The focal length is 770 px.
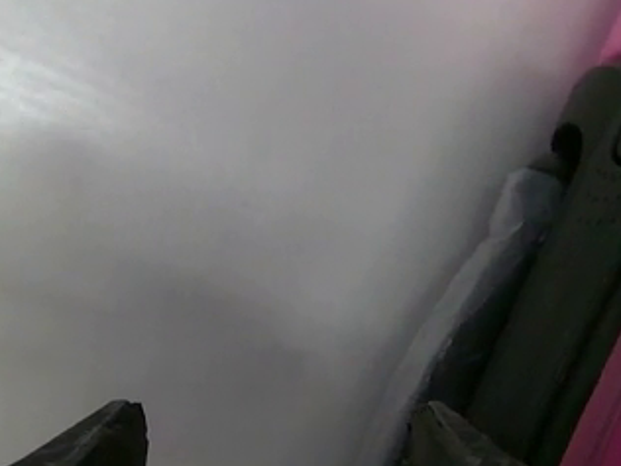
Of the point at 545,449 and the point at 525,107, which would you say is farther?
the point at 525,107

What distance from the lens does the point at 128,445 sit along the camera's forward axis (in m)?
0.132

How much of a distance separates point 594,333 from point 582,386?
0.011m

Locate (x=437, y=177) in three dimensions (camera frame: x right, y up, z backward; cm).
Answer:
(3.6, 1.5, -22.4)

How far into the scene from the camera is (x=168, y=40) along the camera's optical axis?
19.5 centimetres

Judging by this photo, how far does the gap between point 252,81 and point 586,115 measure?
0.084 meters

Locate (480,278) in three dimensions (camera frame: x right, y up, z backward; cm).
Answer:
(4.4, -1.2, -20.0)

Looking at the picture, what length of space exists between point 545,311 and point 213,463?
0.318ft

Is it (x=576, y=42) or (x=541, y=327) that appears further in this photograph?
(x=576, y=42)

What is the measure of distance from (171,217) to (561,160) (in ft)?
0.334

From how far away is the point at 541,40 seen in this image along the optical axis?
233 millimetres

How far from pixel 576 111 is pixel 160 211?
10.9cm

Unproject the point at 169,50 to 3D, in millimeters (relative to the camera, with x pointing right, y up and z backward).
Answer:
(-34, 44, -195)

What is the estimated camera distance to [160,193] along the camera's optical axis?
196 millimetres

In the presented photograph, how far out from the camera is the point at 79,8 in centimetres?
18.7

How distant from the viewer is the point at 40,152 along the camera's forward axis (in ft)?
0.608

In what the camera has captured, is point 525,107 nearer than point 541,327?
No

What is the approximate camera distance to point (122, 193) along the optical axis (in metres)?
0.193

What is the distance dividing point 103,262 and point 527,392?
0.106m

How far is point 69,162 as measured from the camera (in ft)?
0.616

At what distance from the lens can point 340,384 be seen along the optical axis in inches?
8.53
